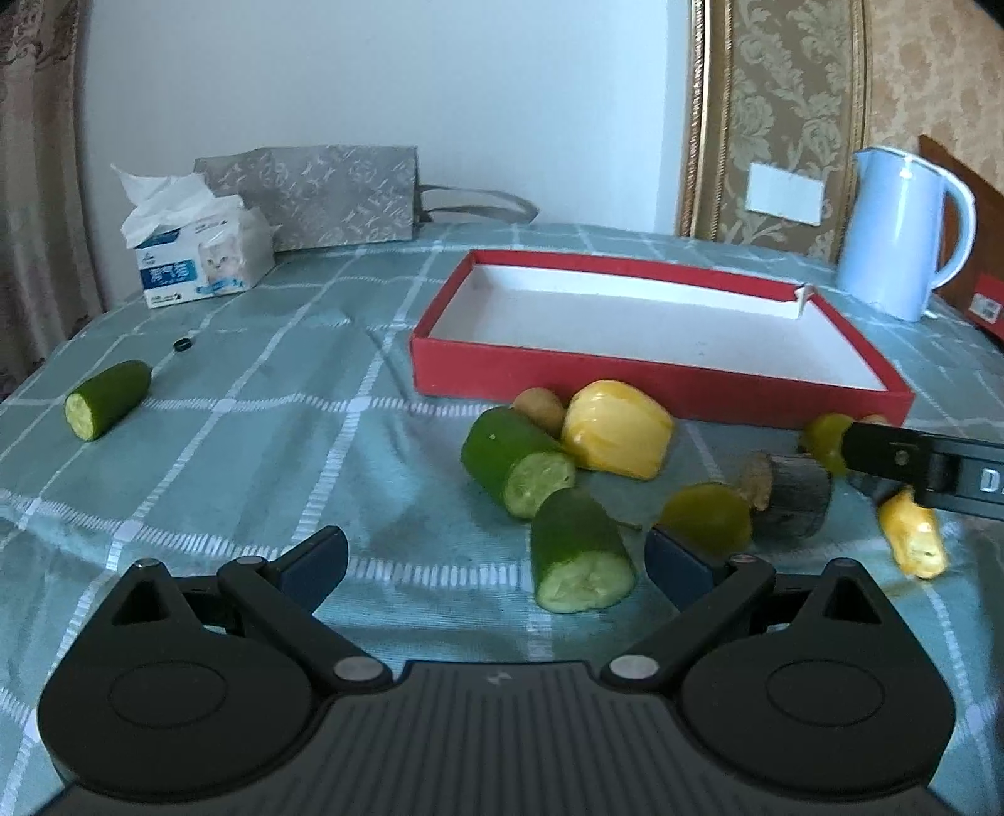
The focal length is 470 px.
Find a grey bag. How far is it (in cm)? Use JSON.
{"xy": [325, 194], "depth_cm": 48.5}
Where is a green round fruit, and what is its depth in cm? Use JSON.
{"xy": [709, 514], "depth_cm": 14.9}
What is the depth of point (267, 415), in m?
0.239
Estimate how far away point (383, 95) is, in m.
0.661
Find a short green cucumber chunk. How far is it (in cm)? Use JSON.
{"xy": [534, 477], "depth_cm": 17.6}
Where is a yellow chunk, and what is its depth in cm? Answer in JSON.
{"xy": [615, 429], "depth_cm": 19.8}
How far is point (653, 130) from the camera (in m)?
0.698
